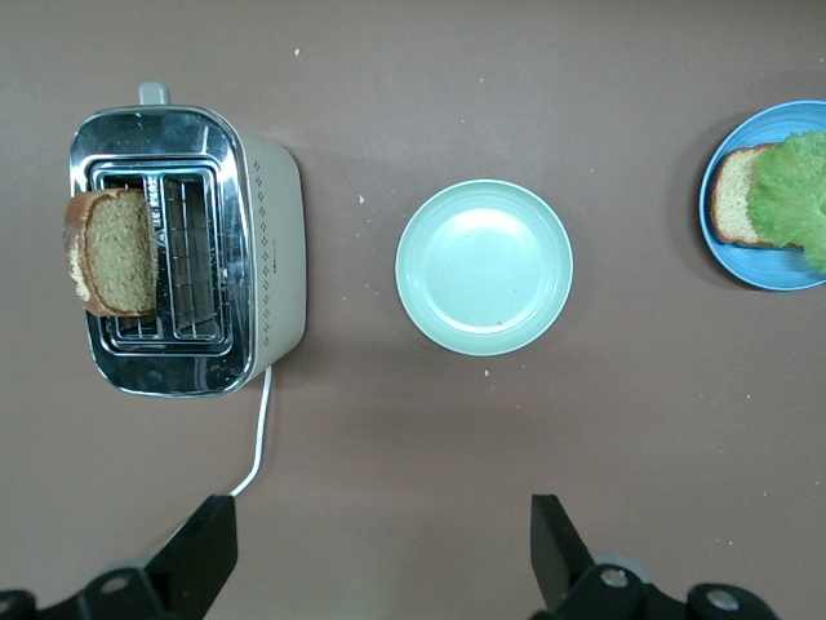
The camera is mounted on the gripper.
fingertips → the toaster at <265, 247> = 34 cm
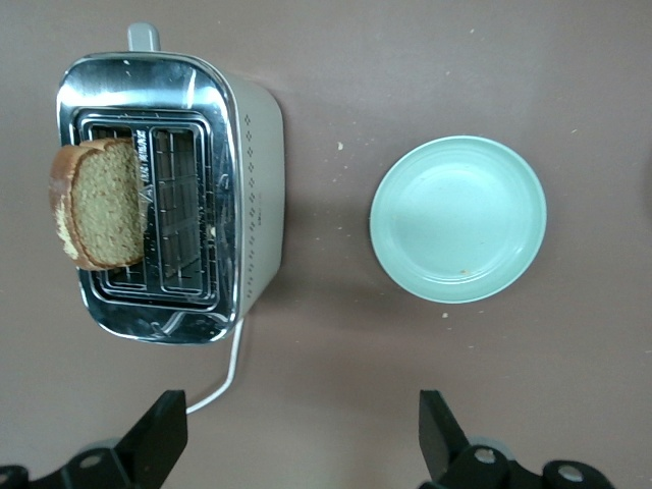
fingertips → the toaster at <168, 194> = 25 cm
